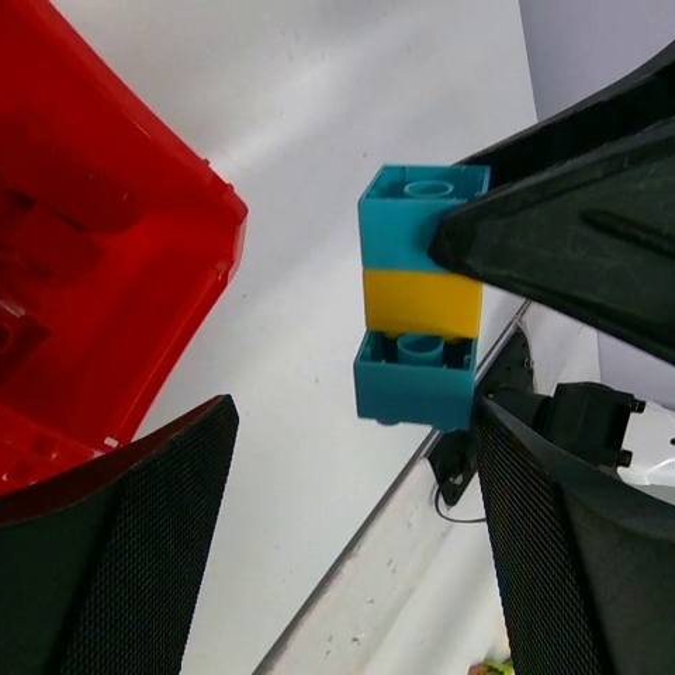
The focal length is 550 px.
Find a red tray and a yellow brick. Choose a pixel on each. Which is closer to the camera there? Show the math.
Red tray: at (83, 235), depth ≈ 22.3 cm
Yellow brick: at (433, 303), depth ≈ 14.3 cm
Compare the depths: 14.3 < 22.3
Closer: yellow brick
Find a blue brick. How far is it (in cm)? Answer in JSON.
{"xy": [401, 207], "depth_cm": 13.2}
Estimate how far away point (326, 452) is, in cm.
40.1
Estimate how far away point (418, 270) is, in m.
0.139
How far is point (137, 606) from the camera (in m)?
0.091
